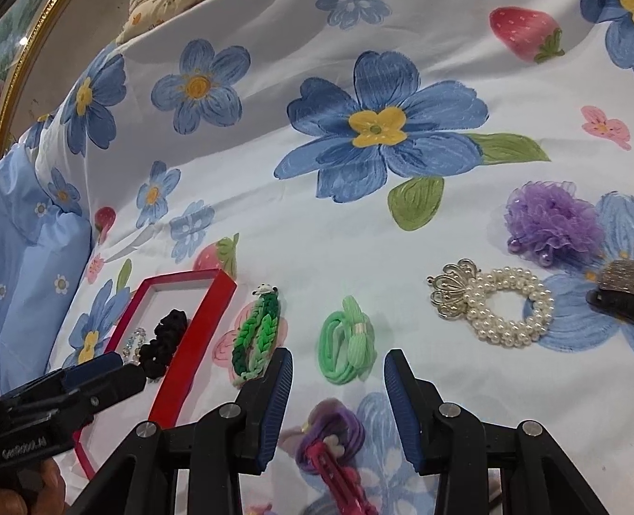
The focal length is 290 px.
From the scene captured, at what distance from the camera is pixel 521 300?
0.486 feet

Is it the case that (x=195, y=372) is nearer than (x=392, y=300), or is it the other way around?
(x=392, y=300)

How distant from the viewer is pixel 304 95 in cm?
37.9

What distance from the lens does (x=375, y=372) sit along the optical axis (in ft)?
0.55

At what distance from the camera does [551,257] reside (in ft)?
0.49

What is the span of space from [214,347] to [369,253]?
0.17 metres

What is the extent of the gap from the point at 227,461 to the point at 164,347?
26.2cm

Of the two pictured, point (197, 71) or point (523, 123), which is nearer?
point (523, 123)

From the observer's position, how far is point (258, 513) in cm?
12.9

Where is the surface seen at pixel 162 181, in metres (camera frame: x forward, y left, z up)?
(0.488, 0.297, 0.150)

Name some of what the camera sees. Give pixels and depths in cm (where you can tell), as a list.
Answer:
- purple flower tie [552, 220]
- mint hair tie [347, 347]
- pink clip [345, 488]: 11.8 cm
- pearl bracelet [505, 314]
- purple hair tie [336, 431]

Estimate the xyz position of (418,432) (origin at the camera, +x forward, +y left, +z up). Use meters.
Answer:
(0.066, -0.028, -0.049)

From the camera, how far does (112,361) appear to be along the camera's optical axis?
0.18 metres

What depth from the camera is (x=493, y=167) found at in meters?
0.23

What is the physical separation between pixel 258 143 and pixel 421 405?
1.425ft

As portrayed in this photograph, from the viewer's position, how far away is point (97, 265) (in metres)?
0.55

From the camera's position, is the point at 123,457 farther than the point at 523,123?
No

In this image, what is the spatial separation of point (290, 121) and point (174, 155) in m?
0.23
